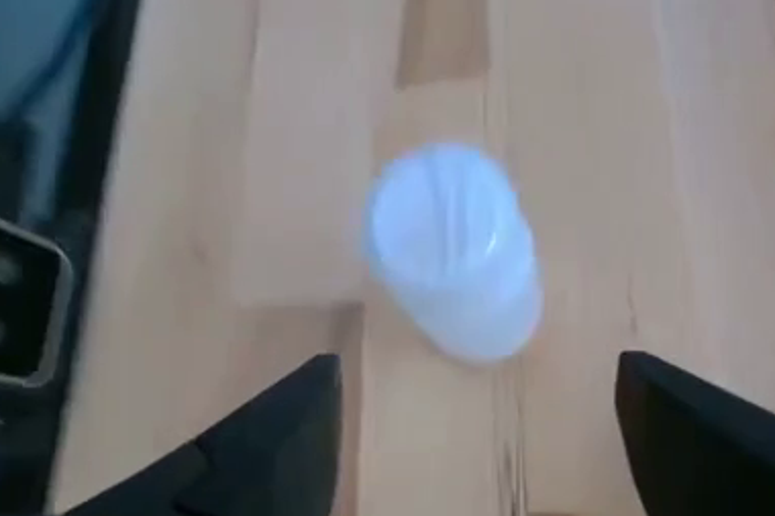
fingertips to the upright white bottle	0.5 centimetres left, then 1.1 centimetres up, then 1.8 centimetres forward
